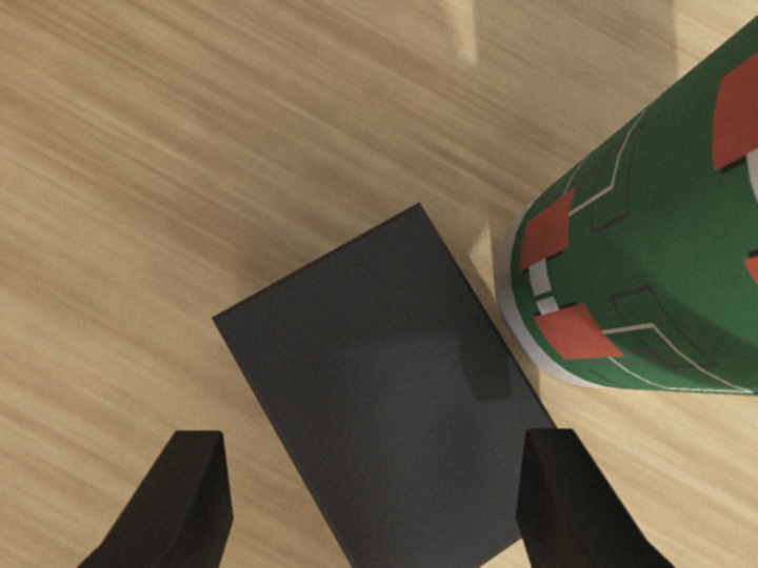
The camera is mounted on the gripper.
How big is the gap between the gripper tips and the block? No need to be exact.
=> ~3 cm.
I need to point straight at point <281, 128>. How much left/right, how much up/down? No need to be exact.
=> Left: 3 cm / up: 5 cm.
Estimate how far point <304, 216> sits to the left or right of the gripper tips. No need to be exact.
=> Left: 2 cm.
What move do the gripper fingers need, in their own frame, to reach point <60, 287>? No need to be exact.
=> Left: 8 cm / up: 1 cm / forward: 6 cm.
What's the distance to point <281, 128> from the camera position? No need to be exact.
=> ~16 cm.
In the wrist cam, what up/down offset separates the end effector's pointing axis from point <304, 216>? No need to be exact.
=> Up: 3 cm.
